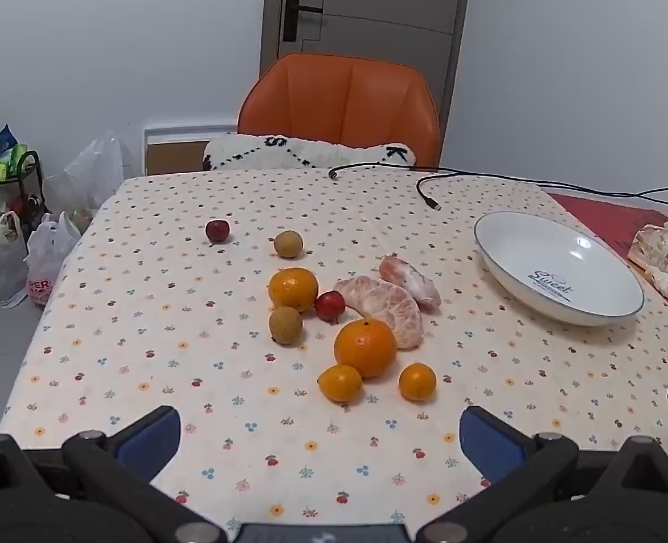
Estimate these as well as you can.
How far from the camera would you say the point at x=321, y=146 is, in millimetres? 926 mm
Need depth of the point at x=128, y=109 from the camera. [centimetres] 153.1 cm
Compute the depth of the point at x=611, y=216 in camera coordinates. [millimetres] 685 mm
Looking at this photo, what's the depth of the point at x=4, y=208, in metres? 1.349 m
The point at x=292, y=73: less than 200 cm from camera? yes
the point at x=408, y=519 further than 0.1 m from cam yes
